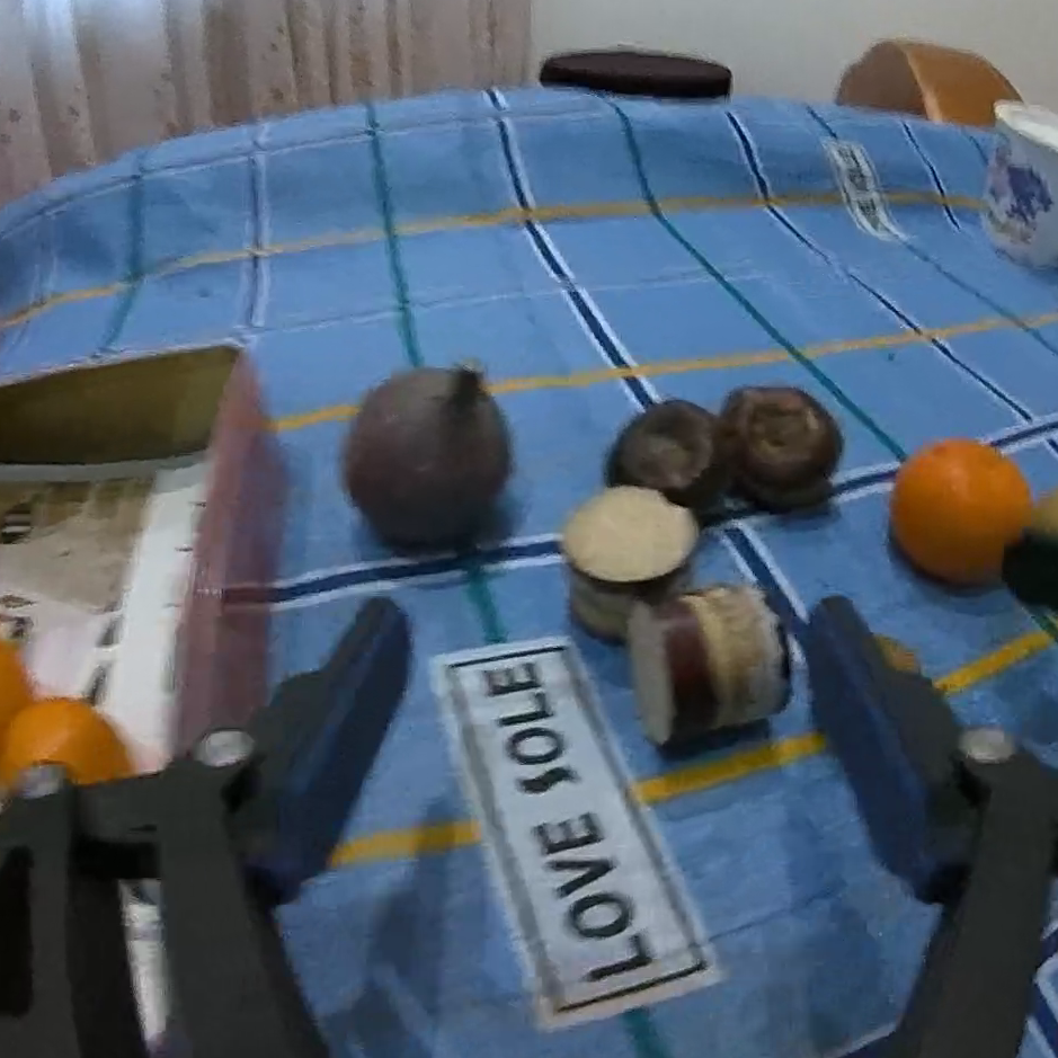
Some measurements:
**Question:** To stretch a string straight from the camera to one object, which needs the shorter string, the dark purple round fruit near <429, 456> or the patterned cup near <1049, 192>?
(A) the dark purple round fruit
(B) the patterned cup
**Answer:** (A)

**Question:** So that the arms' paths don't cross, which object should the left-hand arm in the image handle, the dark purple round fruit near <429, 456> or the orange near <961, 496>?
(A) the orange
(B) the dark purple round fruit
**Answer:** (B)

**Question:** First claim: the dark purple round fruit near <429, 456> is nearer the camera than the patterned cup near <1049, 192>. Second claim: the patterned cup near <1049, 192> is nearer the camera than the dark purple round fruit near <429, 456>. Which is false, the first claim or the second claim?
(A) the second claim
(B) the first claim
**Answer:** (A)

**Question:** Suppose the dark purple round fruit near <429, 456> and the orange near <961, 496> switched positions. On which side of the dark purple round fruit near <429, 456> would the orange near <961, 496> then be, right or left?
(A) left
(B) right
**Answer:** (A)

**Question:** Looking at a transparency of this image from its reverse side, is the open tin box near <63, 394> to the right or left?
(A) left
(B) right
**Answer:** (B)

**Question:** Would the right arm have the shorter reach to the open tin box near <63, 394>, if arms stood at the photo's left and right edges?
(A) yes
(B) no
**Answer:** (B)

